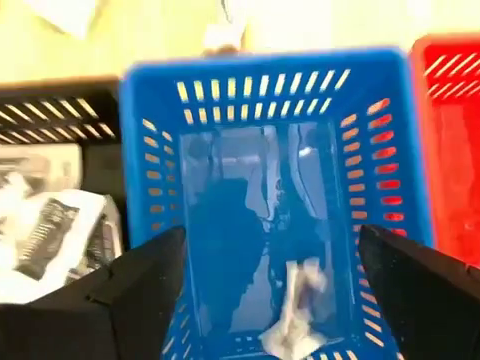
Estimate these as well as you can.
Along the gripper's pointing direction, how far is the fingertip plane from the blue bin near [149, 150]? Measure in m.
about 0.03 meters
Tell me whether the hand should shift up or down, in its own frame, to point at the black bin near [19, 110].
up
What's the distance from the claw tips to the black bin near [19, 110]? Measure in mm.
about 113 millimeters
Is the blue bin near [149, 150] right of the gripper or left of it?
left
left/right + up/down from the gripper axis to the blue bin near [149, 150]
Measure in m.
left by 0.05 meters / up by 0.02 meters
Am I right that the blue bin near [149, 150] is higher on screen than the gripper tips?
yes
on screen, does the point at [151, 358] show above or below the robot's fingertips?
below
